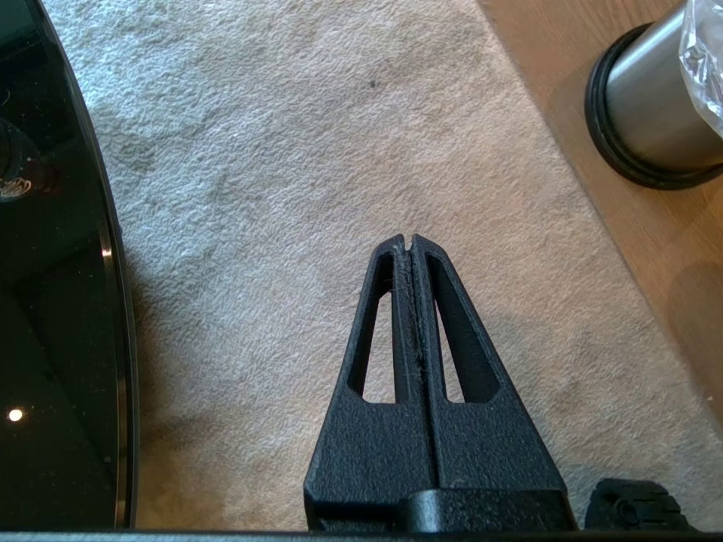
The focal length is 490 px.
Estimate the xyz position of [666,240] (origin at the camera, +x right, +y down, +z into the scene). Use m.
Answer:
(0.420, -0.042, 0.676)

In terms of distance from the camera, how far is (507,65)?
0.69m

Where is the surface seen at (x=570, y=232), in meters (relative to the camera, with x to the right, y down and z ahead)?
(0.285, -0.052, 0.673)

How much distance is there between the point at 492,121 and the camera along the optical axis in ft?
2.24

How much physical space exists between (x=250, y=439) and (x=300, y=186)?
34.3 centimetres

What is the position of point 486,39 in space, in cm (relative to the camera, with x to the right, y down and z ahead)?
(17.5, -32.4, 69.2)

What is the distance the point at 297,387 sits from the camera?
651mm

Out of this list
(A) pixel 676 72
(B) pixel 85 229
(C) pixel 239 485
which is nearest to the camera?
(B) pixel 85 229

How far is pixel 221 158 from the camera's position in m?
0.67

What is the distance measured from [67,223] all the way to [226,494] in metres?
0.54

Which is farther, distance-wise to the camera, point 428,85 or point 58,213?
point 428,85

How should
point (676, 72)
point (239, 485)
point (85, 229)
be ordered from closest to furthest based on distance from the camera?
point (85, 229)
point (676, 72)
point (239, 485)

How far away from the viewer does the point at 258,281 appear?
25.99 inches

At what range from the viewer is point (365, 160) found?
26.60 inches

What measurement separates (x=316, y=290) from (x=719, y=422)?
57.5cm

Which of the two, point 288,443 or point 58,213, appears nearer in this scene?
point 58,213

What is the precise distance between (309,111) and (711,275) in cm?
59.7

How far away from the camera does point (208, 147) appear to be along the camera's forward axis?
0.67 metres

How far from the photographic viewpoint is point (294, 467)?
0.64 meters

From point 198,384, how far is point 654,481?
2.037ft

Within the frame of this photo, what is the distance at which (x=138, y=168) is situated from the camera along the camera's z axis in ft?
2.20

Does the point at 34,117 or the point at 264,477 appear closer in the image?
the point at 34,117

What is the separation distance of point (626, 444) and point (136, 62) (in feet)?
2.77
